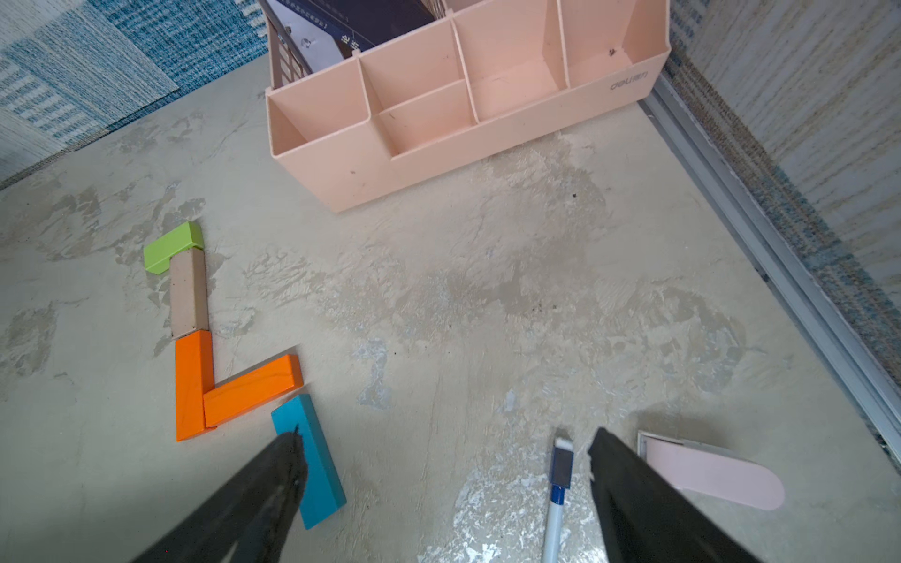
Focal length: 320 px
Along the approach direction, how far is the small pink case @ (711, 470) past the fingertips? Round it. Around 6 cm forward.
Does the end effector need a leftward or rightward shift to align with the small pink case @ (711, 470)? Right, that's it.
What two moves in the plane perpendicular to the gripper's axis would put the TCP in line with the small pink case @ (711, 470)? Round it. It's 16 cm right and 9 cm down in the gripper's frame.
